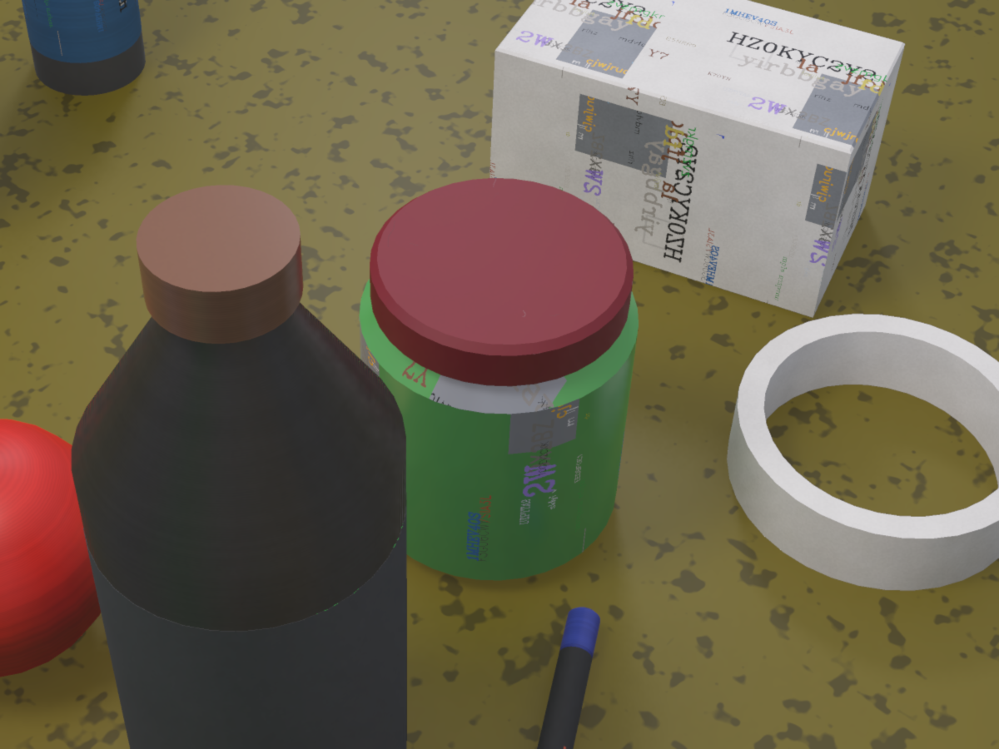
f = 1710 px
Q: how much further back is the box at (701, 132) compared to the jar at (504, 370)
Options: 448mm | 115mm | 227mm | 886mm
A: 115mm
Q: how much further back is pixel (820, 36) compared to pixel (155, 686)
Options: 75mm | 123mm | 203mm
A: 203mm
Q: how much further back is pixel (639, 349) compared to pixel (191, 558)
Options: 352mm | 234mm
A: 234mm
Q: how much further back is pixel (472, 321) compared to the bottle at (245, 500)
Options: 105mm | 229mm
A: 105mm
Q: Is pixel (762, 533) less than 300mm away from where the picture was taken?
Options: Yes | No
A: No
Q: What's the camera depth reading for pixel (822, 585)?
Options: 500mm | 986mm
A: 500mm
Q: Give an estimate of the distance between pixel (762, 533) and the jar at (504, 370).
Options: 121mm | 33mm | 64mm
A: 121mm
